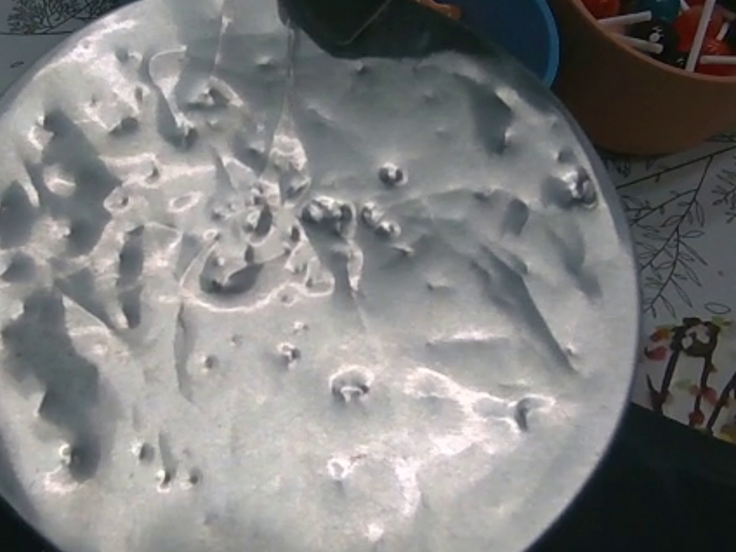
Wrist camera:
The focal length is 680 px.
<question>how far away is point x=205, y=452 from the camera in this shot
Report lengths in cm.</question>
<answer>Estimated at 6.9 cm.</answer>
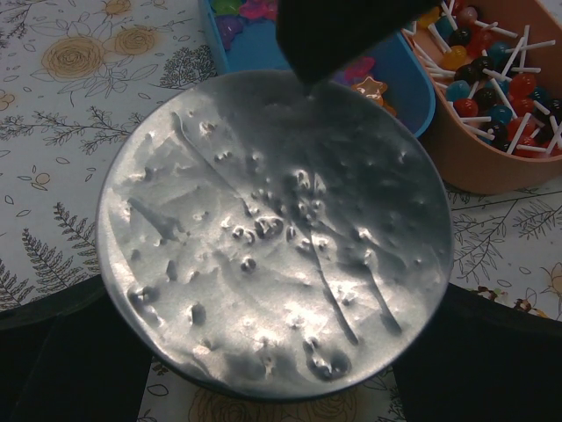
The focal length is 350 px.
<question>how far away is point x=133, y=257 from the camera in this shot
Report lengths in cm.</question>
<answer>Estimated at 7.4 cm.</answer>
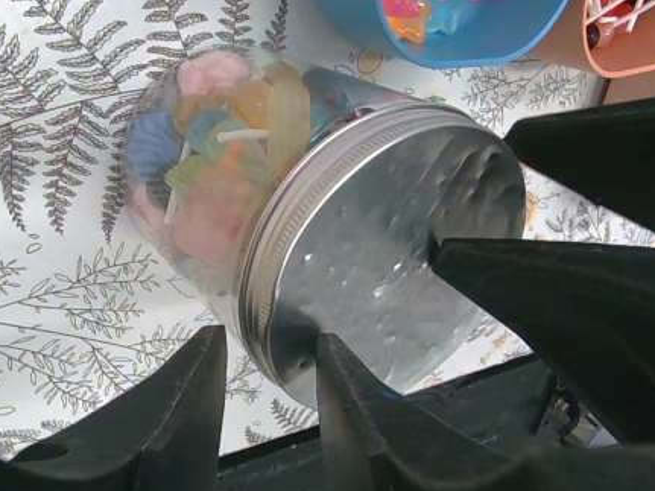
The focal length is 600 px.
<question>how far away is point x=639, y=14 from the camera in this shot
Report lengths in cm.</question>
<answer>Estimated at 31.2 cm.</answer>
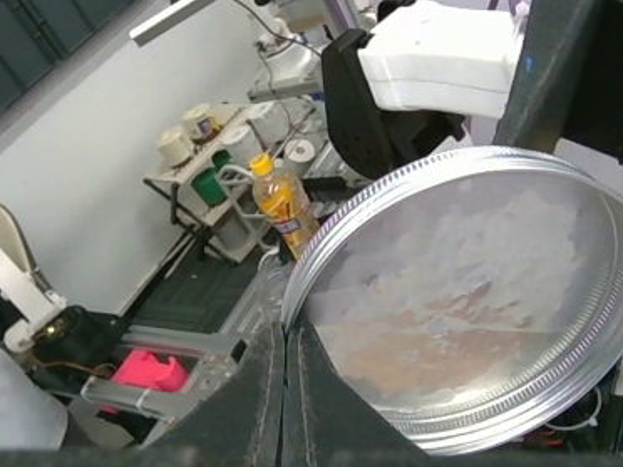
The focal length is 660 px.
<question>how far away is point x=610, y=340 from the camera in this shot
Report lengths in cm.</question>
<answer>Estimated at 15.5 cm.</answer>
